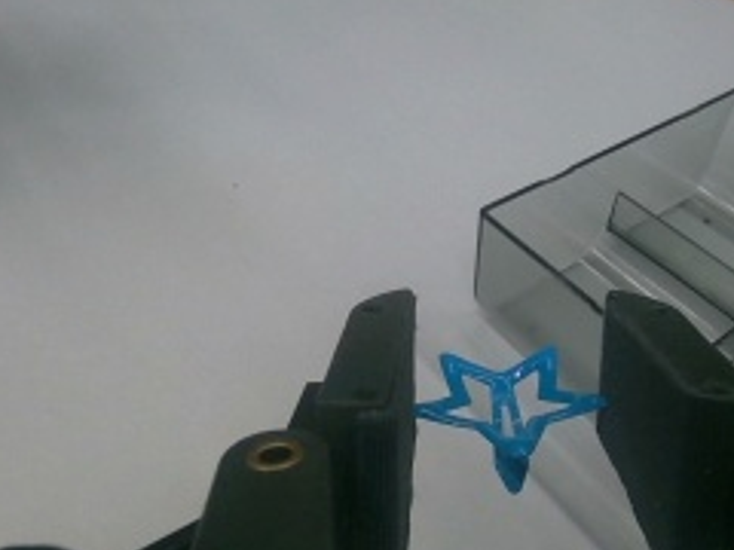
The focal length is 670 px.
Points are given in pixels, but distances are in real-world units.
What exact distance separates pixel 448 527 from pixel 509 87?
0.220 meters

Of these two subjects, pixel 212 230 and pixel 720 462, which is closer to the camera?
pixel 720 462

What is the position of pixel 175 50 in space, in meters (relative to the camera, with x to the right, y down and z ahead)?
(-0.092, -0.109, 0.340)

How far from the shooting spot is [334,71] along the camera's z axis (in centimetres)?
32.6

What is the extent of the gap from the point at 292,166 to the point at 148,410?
0.119 meters

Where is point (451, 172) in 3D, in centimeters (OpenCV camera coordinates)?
(3.4, -4.1, 26.7)

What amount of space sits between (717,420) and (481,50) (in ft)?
1.006

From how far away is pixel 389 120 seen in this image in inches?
11.62

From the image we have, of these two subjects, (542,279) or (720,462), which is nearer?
(720,462)

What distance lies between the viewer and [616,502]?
166 millimetres

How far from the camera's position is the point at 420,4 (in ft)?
1.250

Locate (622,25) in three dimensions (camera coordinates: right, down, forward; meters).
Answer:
(0.143, -0.139, 0.363)

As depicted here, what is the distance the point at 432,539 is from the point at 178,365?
0.297ft

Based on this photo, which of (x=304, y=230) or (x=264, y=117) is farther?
(x=264, y=117)

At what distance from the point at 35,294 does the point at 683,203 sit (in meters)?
0.232

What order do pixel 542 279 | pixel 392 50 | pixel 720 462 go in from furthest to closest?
pixel 392 50
pixel 542 279
pixel 720 462

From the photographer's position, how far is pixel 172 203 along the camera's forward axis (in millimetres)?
256

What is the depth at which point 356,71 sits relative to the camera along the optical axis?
32.6 centimetres

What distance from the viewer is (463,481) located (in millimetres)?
172

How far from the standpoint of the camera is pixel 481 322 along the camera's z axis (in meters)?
0.210

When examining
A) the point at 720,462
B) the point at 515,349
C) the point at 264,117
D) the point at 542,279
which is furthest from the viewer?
the point at 264,117

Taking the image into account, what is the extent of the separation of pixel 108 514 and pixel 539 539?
10.7 centimetres

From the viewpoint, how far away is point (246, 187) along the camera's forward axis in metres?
0.262
